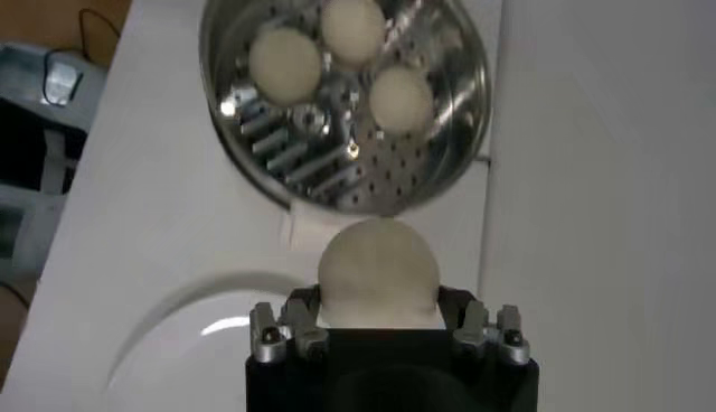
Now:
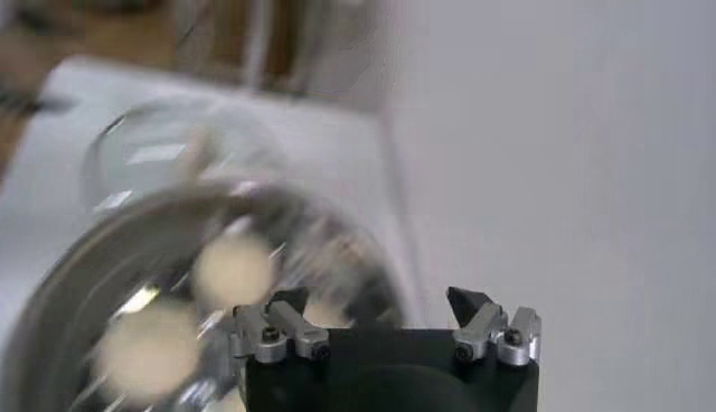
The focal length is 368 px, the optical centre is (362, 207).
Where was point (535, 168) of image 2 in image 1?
out of view
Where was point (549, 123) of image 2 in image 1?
out of view
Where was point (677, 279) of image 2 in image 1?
out of view
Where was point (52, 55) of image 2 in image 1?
out of view
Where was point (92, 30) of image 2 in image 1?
out of view
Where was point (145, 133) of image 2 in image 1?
out of view
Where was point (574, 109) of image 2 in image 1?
out of view
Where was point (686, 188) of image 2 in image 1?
out of view
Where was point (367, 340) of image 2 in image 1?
on the gripper
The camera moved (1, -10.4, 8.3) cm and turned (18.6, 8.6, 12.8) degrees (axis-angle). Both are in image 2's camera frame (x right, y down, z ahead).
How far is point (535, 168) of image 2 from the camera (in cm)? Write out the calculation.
Same point in image 1: out of view, so can't triangulate
Depth by eye ≈ 43.7 cm
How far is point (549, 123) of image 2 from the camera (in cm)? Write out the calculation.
Same point in image 1: out of view, so can't triangulate
Depth by eye ≈ 42.2 cm
